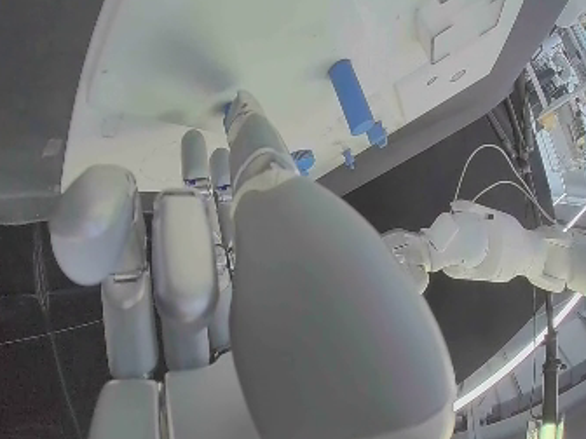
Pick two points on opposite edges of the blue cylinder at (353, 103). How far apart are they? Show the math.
True size ≈ 4.1 cm
Opposite edges: (338, 61), (364, 131)
Size in the image = sqrt((364 - 338)^2 + (131 - 61)^2) = 75 px
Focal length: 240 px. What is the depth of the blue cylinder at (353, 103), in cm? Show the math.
Depth = focal length * true size / size in the image = 240 * 4.1 / 75 = 13.1 cm
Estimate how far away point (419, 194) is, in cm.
71.1
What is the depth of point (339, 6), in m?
0.11
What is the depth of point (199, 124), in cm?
15.0
